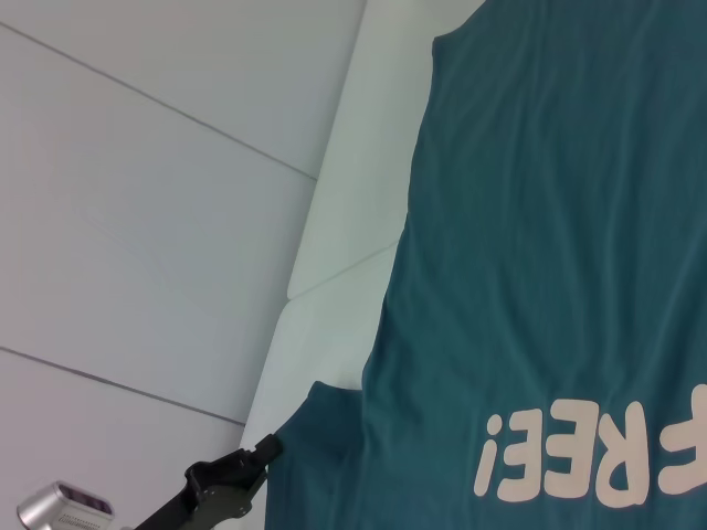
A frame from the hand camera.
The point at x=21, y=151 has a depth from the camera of 86.8 cm.
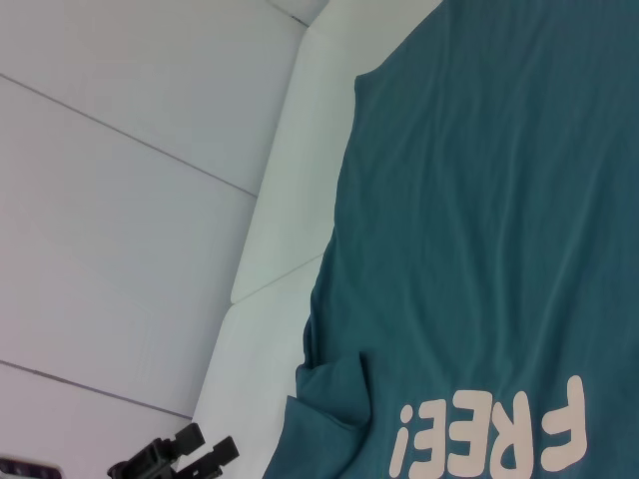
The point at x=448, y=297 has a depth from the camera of 46.2 cm.
